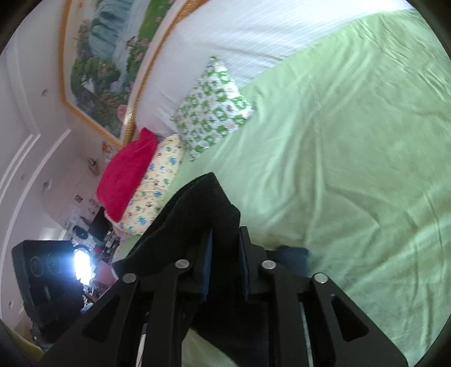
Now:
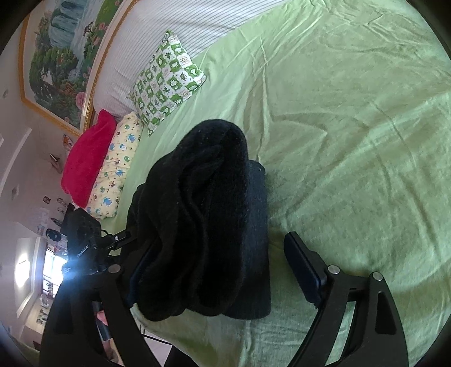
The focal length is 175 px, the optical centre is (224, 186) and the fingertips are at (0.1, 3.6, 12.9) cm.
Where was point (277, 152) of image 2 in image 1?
[327, 234]
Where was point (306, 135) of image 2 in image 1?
[358, 223]
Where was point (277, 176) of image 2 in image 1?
[322, 261]
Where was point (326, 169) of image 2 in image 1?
[369, 267]
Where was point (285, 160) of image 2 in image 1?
[334, 247]
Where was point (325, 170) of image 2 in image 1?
[368, 268]
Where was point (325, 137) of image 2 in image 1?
[375, 231]
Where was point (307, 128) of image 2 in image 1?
[360, 213]
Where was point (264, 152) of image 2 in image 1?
[315, 229]
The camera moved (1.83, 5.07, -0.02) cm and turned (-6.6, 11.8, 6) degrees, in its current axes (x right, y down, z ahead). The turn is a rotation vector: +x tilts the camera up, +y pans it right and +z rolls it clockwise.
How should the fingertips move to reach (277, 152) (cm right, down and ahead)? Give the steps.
Same point in image 1: (327, 234)
Lens distortion: too large to triangulate
Estimated depth ≈ 15.7 cm
Right of the camera ≈ 5.0 cm
Down from the camera ≈ -3.1 cm
From the fingertips = (right, down, depth) - fingertips = (5.0, -3.1, 15.7) - (0.1, 3.6, 12.9) = (4.9, -6.7, 2.8) cm
Between the fingers? no
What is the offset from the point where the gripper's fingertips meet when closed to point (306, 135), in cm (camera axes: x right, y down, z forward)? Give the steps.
Same point in image 1: (358, 223)
Lens distortion: too large to triangulate
Estimated depth ≈ 13.6 cm
Right of the camera ≈ 7.2 cm
Down from the camera ≈ -4.4 cm
From the fingertips = (right, down, depth) - fingertips = (7.2, -4.4, 13.6) - (0.1, 3.6, 12.9) = (7.1, -8.0, 0.7) cm
Between the fingers? no
